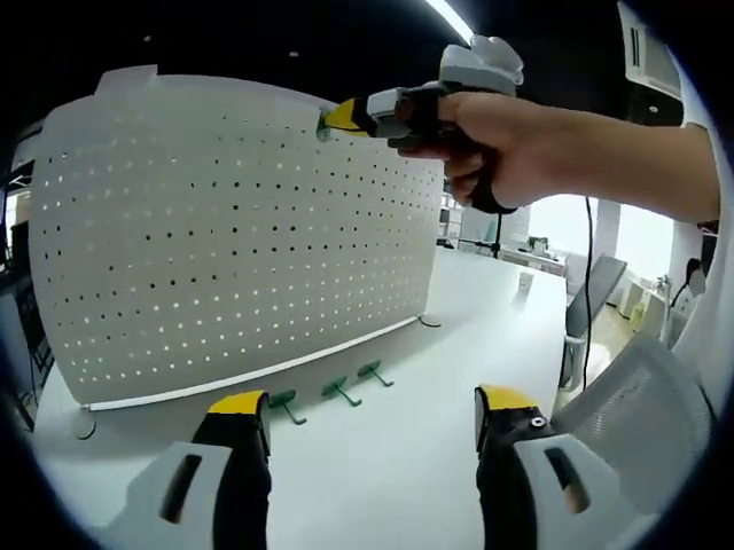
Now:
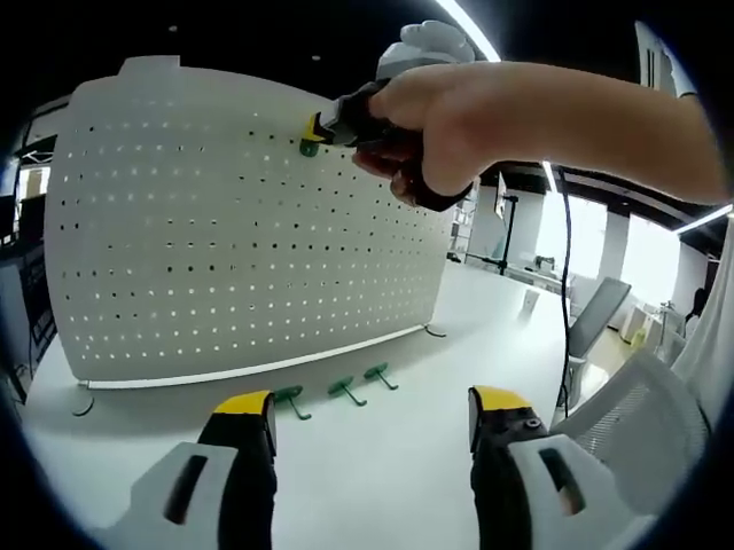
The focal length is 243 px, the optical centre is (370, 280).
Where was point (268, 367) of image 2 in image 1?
[262, 373]
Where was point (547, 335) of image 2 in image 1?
[544, 318]
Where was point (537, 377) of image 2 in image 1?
[536, 365]
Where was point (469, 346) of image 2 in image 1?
[465, 335]
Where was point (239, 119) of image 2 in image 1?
[207, 126]
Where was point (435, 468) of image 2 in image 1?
[434, 465]
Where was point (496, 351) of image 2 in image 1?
[492, 338]
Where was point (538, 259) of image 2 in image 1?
[531, 240]
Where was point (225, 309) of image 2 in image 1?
[211, 320]
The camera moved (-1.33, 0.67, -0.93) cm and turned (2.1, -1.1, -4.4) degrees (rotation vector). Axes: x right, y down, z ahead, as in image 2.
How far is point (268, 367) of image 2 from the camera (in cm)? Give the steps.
Same point in image 1: (262, 373)
Lens distortion: too large to triangulate
Depth: about 31.5 cm
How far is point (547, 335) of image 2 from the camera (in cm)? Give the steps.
Same point in image 1: (544, 318)
Lens distortion: too large to triangulate
Depth: about 62.4 cm
